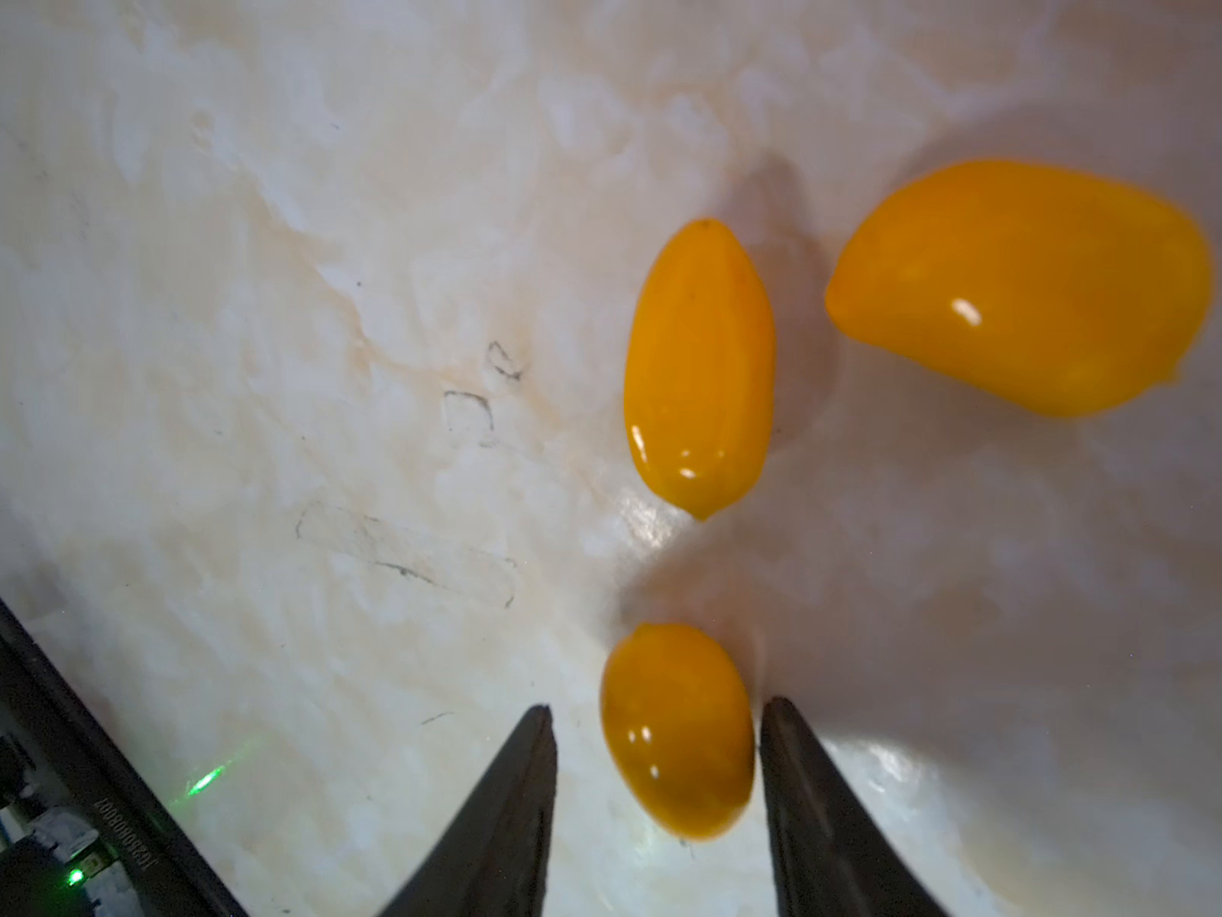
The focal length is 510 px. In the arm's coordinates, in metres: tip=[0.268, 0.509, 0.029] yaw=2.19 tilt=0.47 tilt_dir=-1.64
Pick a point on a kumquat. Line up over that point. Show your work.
Kumquat: at (678, 738)
Where the gripper would land: (652, 730)
Gap right in the image ≈ 0.008 m
Gap up in the image ≈ 0.006 m
Image right, in the arm's axes = (cos(yaw), sin(yaw)) = (cos(2.19), sin(2.19)) = (-0.580, 0.814)
Image up, in the arm's axes = (-sin(yaw), cos(yaw)) = (-0.814, -0.580)
Move = gap right × image right + gap up × image up = 0.008 × (-0.580, 0.814) + 0.006 × (-0.814, -0.580) = (-0.010, 0.003) m
New position = tip + move = (0.268, 0.509) + (-0.010, 0.003) = (0.258, 0.512) m
Distance to move = √((-0.010)² + 0.003²) = 0.010 m
Lined up before the move (within 0.02 m)? 0.010 < 0.02, so yes
